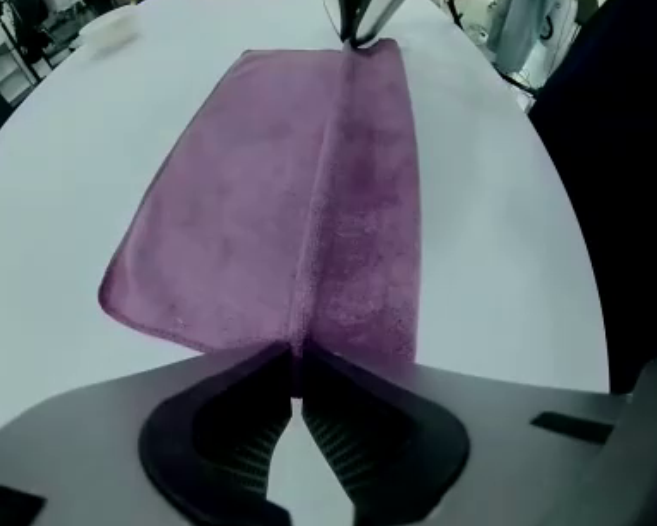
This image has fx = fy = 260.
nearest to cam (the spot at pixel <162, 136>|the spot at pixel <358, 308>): The spot at pixel <358, 308>.
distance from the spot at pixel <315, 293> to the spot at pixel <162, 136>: 173 mm.
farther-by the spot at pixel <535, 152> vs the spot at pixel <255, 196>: 31 mm.
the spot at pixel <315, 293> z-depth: 138 mm.
